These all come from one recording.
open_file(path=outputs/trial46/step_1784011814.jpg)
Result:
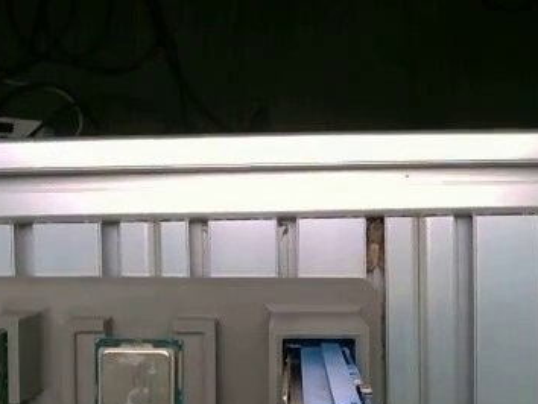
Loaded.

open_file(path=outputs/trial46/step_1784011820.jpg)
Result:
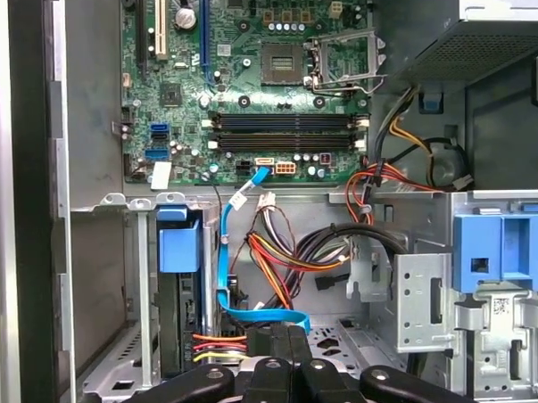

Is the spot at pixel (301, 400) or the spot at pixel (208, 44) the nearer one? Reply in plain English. That would be the spot at pixel (301, 400).
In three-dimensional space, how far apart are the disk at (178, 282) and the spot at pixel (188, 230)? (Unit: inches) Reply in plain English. Roughly 1.3 in.
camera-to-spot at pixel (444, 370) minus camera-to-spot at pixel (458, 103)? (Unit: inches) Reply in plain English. Around -5.9 in, I think.
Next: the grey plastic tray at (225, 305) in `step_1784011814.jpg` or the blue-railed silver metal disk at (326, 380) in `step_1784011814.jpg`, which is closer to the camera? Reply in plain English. The blue-railed silver metal disk is closest.
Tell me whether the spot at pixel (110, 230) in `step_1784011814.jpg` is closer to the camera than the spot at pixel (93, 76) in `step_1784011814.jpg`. Yes.
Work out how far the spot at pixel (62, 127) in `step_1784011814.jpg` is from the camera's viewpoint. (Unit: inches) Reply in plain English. Estimated at 43.4 in.
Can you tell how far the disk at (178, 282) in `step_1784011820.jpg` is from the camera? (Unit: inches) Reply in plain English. 8.5 in.
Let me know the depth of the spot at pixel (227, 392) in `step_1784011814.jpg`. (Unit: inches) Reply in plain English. Looks like 10.2 in.
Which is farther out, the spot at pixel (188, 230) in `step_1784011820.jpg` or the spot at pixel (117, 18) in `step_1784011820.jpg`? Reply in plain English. The spot at pixel (117, 18) in `step_1784011820.jpg`, by depth.
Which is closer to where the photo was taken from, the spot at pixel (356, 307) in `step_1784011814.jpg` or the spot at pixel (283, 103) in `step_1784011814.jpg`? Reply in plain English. The spot at pixel (356, 307) in `step_1784011814.jpg` is nearer the lens.
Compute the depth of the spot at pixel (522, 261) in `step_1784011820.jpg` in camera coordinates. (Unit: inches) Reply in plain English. The spot at pixel (522, 261) in `step_1784011820.jpg` sits about 8.4 in away.
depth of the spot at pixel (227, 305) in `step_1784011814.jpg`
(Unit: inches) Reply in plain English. The depth is 10.3 in.
